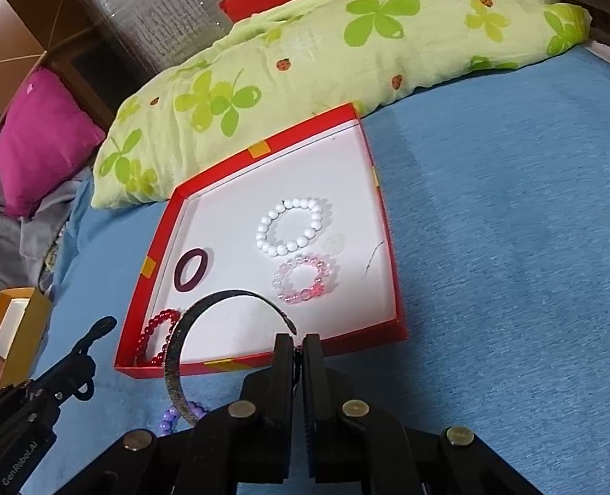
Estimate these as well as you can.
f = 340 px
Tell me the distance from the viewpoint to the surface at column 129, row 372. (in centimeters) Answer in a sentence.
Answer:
In camera coordinates, the surface at column 129, row 372 has a depth of 26.9 cm.
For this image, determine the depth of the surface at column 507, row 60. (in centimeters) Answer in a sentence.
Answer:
The camera depth at the surface at column 507, row 60 is 30.4 cm.
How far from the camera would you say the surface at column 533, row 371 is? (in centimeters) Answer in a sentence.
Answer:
The surface at column 533, row 371 sits 14.6 cm from the camera.
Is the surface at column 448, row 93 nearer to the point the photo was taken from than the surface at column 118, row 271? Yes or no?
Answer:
yes
